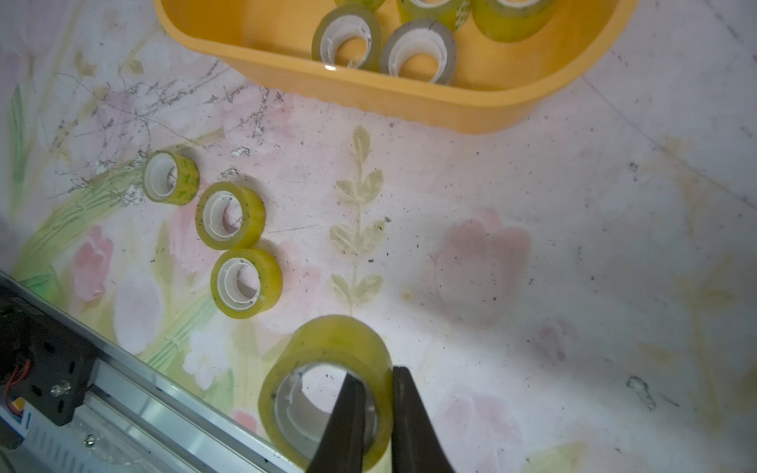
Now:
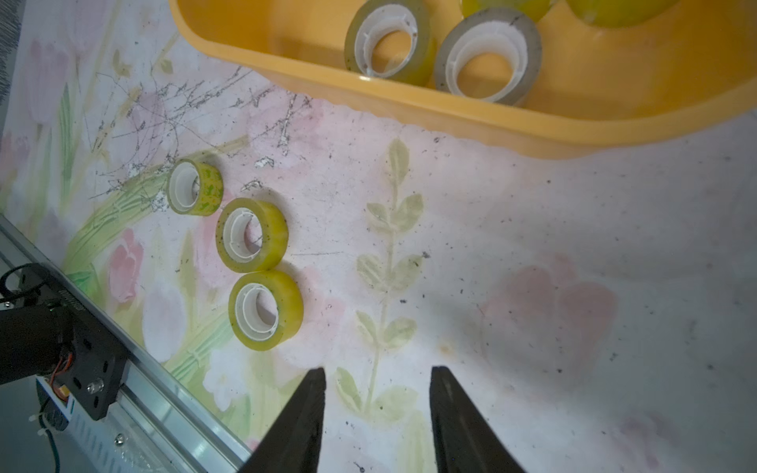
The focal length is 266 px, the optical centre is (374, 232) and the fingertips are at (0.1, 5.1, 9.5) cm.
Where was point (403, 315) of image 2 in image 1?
[371, 273]
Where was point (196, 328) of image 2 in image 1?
[174, 314]
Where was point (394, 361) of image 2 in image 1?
[365, 313]
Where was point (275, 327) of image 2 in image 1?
[257, 296]
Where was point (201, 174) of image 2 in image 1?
[178, 164]
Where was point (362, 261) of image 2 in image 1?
[334, 230]
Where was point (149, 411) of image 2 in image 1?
[123, 406]
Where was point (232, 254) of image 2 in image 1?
[213, 234]
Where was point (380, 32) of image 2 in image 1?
[341, 37]
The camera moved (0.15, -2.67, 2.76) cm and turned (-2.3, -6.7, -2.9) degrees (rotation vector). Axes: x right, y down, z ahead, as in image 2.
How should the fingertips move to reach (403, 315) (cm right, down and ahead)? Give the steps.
In image 1: (371, 273)
Lens distortion: small
Without the rotation = (371, 273) rotated by (2.3, 6.7, 2.9) degrees = (400, 263)
Disparity in y = 263 − 315 = -52 px
Pixels from centre = 263 − 232 = 31 px
Depth = (focal length × move down − pixels from centre × move ahead) / disparity = (266 × (-2.67) − 31 × 2.76) / (-52) = (-710.22 − 85.56) / (-52) = -795.78 / (-52) = 15.3 cm
Right of the camera ≈ 1.7 cm
Down from the camera ≈ 4.5 cm
Offset = (right, down, depth) − fingertips = (1.7, 4.5, 15.3) − (0.1, 5.1, 9.5) = (1.6, -0.6, 5.8) cm
Between the fingers? no
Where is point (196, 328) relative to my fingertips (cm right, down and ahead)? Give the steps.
In image 1: (174, 314)
Lens distortion: small
Without the rotation = (174, 314) rotated by (2.3, 6.7, 2.9) degrees = (217, 288)
Disparity in y = 288 − 328 = -40 px
Pixels from centre = 288 − 232 = 56 px
Depth = (focal length × move down − pixels from centre × move ahead) / disparity = (266 × (-2.67) − 56 × 2.76) / (-40) = (-710.22 − 154.56) / (-40) = -864.78 / (-40) = 21.6 cm
Right of the camera ≈ -14.5 cm
Down from the camera ≈ 7.3 cm
Offset = (right, down, depth) − fingertips = (-14.5, 7.3, 21.6) − (0.1, 5.1, 9.5) = (-14.6, 2.2, 12.1) cm
Between the fingers? no
